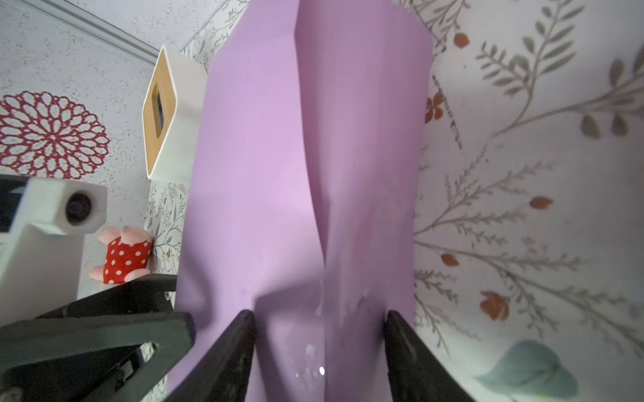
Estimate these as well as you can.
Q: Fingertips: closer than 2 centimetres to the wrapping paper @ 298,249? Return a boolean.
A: False
